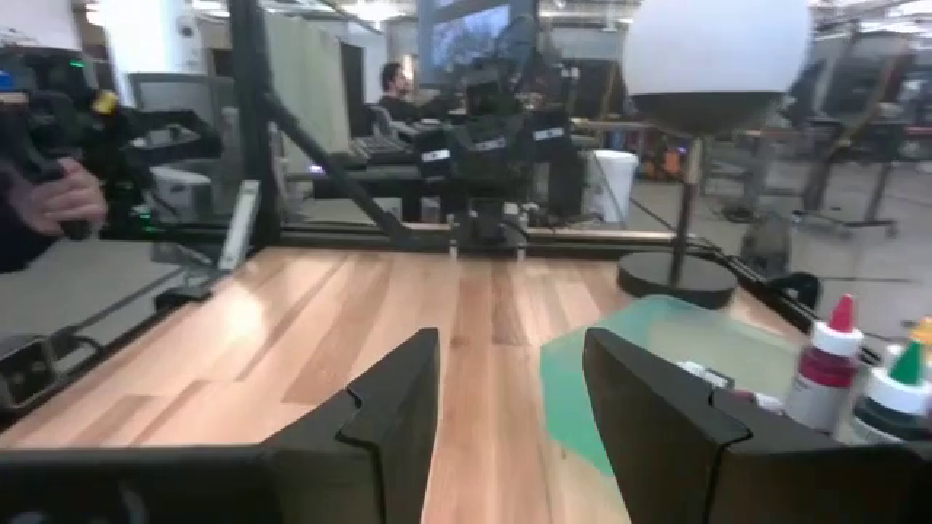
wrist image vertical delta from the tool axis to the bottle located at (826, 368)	down 12.8 centimetres
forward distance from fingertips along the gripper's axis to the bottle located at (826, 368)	18.6 centimetres
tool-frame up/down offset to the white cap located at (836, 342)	down 10.8 centimetres
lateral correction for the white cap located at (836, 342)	right 24.4 centimetres
